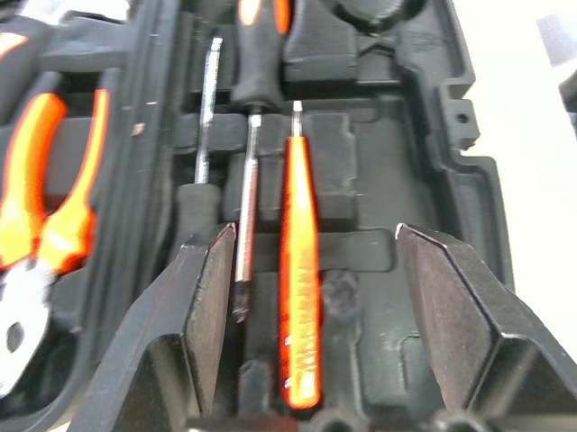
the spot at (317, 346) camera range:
12.1 cm
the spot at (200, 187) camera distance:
15.2 cm
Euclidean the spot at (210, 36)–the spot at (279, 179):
9.6 cm
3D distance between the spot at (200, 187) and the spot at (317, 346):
8.1 cm
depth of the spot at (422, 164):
16.4 cm
